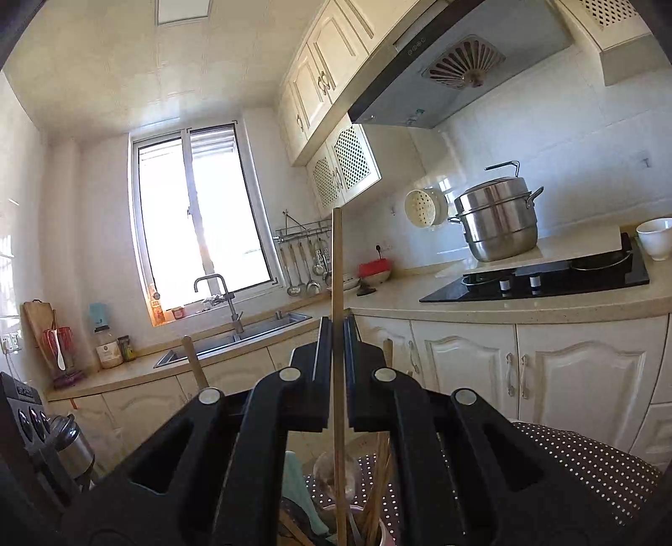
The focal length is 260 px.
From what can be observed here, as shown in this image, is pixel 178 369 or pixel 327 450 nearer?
pixel 178 369

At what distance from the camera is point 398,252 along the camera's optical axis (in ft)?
5.726

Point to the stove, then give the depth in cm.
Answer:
[546, 277], 57.6 cm

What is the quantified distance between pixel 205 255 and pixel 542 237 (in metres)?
1.890

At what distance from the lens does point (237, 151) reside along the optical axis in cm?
180.7

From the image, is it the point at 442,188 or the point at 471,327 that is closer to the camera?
the point at 471,327

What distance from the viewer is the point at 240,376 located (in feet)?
3.168

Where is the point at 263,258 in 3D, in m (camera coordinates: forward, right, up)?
(1.782, -0.523, -0.002)

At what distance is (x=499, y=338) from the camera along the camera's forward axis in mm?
549

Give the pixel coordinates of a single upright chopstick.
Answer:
[337, 260]

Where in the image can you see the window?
(201, 218)

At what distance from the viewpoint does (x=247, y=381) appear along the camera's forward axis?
0.972 metres

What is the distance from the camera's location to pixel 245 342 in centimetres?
103.7

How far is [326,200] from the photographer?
1.755 m

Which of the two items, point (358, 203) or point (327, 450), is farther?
point (358, 203)

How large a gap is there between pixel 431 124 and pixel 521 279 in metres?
0.901

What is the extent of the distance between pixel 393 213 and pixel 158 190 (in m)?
1.683

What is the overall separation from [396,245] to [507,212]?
1.081 meters

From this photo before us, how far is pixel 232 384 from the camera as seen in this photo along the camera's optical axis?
0.943 meters

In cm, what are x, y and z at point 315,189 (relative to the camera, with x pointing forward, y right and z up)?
(185.0, -16.4, 50.5)
